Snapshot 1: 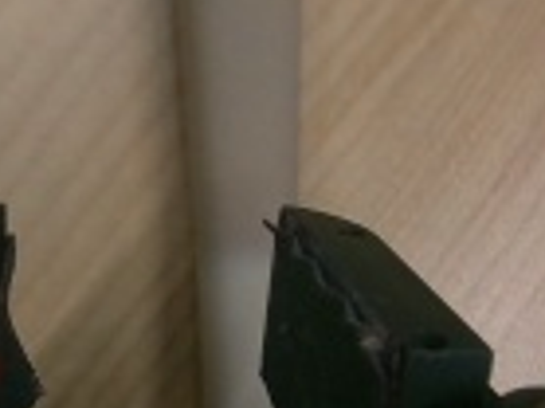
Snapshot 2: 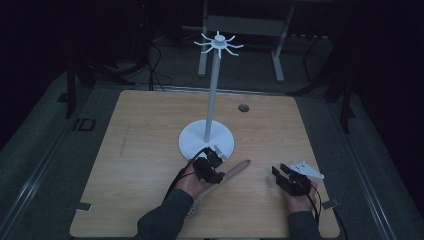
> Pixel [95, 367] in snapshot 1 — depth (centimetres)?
14.2
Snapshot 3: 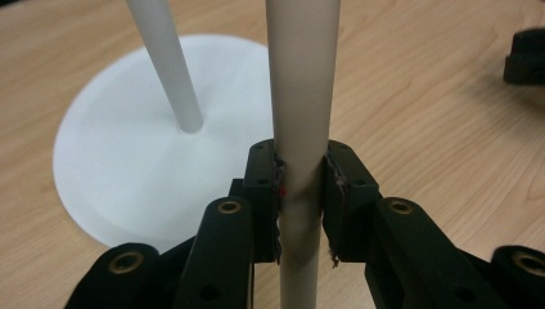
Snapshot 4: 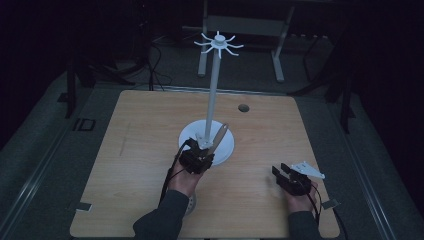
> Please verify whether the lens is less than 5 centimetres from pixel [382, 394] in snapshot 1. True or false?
False
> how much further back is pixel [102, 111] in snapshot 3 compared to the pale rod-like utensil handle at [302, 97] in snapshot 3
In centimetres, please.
15.4
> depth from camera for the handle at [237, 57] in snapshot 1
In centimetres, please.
15.7
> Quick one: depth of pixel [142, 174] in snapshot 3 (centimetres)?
20.6
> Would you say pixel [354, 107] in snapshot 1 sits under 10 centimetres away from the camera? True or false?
False
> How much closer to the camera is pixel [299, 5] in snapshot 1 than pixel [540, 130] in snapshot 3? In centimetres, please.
7.2
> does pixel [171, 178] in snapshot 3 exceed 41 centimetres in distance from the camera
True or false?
False
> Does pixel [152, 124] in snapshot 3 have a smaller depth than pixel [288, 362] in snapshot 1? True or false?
False
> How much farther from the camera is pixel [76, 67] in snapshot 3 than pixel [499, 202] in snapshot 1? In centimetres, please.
10.1
